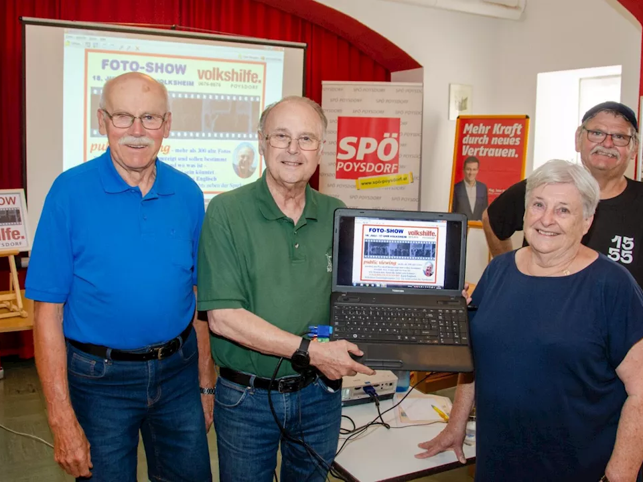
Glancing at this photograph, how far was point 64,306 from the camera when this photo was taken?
5.85 ft

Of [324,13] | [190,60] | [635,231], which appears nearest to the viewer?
[635,231]

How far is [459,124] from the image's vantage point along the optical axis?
5890mm

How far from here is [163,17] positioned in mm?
5254

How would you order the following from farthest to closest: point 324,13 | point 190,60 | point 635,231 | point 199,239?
point 324,13
point 190,60
point 635,231
point 199,239

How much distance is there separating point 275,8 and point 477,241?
3.00m

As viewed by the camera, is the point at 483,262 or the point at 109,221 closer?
the point at 109,221

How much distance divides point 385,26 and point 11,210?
362 centimetres

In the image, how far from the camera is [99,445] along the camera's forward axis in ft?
5.79

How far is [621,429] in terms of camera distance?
1445 mm

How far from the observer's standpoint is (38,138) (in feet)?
14.3

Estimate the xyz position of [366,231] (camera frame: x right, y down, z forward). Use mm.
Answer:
(127, -25, 1731)

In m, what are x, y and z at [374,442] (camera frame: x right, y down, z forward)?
(0.18, 0.68, 2.10)

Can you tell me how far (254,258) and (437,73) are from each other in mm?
5027

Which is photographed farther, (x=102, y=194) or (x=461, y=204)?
(x=461, y=204)

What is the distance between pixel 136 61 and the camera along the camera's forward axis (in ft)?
14.8

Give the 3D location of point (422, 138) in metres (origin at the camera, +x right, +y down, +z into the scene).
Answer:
(0.99, -1.01, 6.05)

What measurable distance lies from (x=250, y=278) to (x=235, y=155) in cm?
338

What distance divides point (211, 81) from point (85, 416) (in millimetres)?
3409

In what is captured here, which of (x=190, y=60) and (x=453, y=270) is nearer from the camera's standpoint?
(x=453, y=270)

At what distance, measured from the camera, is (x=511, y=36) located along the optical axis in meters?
6.26

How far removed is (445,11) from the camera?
608 centimetres

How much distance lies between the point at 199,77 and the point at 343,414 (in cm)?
319
